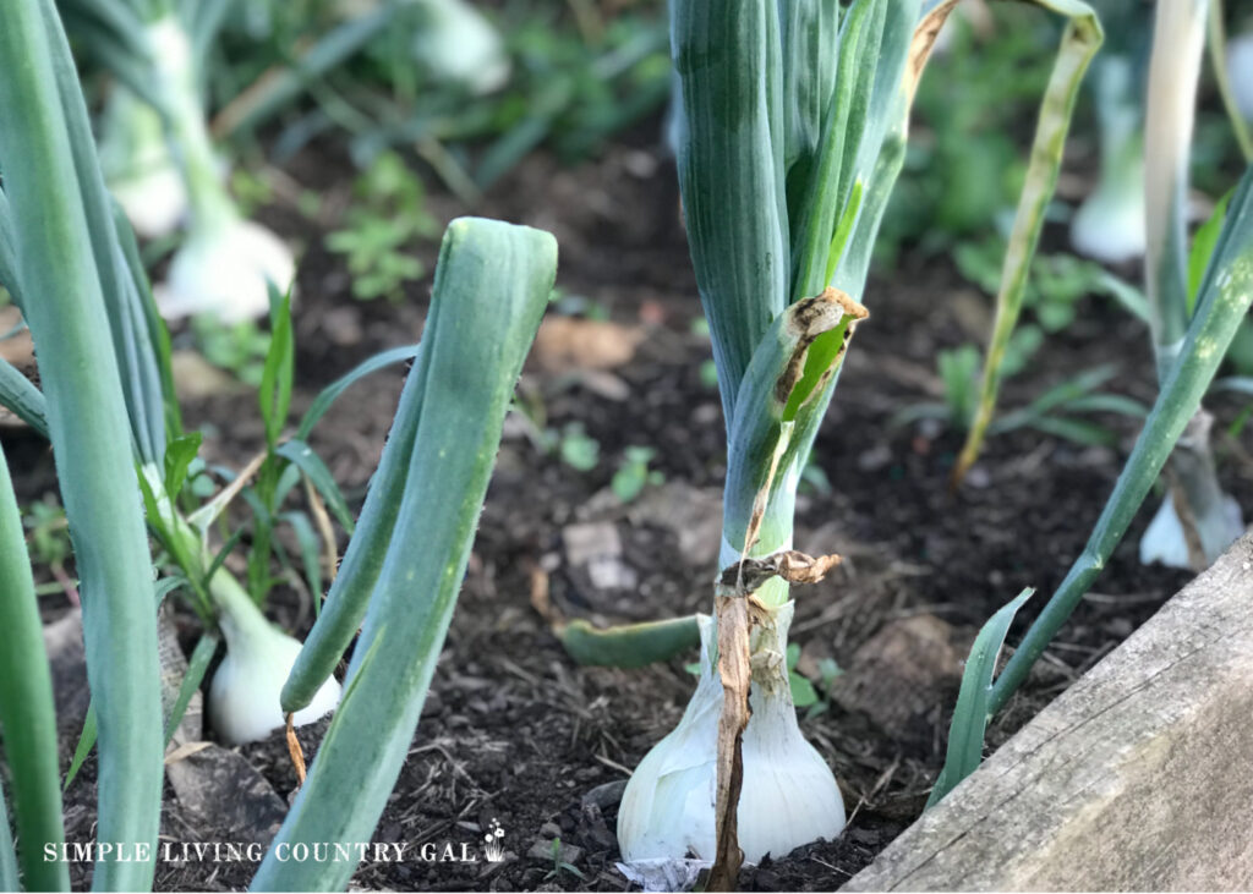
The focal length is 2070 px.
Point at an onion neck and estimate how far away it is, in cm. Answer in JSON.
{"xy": [190, 126], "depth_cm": 113.1}
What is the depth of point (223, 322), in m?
1.135
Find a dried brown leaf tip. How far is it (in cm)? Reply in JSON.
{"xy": [731, 736], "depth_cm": 68.6}
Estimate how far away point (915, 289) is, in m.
1.181
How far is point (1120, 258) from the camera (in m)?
1.187
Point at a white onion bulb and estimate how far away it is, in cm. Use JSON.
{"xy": [769, 763], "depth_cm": 72.8}
